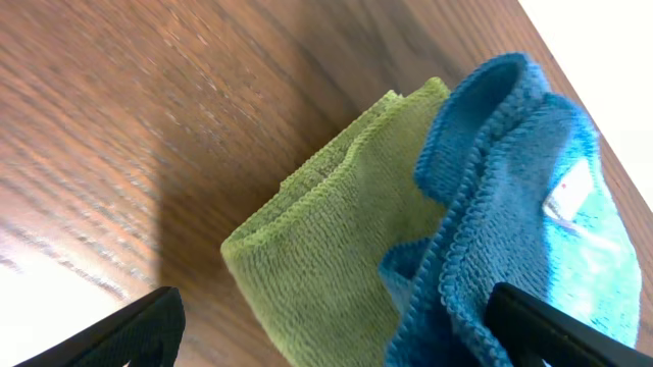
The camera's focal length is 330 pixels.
the green cloth near (348, 208) range from camera (centimeters): 12.5
the blue cloth near (511, 134) range from camera (centimeters): 10.4
lateral move to align with the blue cloth near (511, 134) (centimeters; positive means right): 5.9
in-plane offset from the gripper's centerline to the green cloth near (348, 208) (centimeters; positive means right and down): 0.8, -0.9
